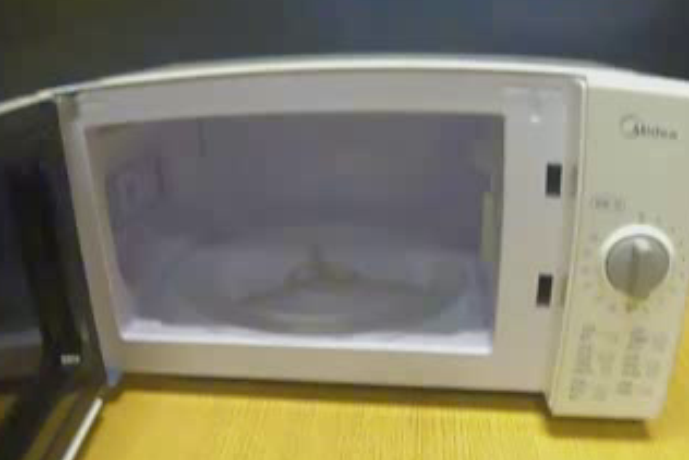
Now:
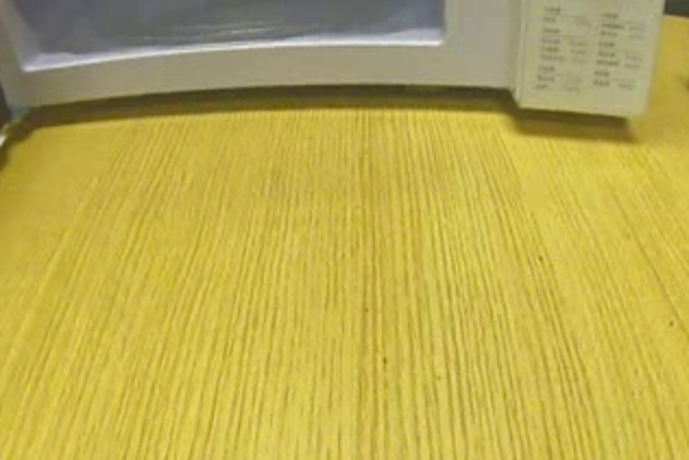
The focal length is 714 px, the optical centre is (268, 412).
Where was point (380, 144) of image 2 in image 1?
[430, 445]
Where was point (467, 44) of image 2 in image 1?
[512, 352]
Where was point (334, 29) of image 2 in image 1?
[398, 329]
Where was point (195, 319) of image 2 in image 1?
out of view
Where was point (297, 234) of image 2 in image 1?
out of view
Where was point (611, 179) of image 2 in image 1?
out of view
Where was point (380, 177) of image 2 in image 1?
out of view
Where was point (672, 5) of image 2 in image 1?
out of view
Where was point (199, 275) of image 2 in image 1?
out of view
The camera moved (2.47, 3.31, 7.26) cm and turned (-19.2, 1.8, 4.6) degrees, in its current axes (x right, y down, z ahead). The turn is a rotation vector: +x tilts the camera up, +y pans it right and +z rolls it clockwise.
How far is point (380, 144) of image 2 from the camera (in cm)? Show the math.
Match in image 1: (430, 445)
Lens distortion: too large to triangulate
Depth ≈ 35.6 cm
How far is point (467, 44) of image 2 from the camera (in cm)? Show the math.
Match in image 1: (512, 352)
Lens distortion: too large to triangulate
Depth ≈ 32.9 cm
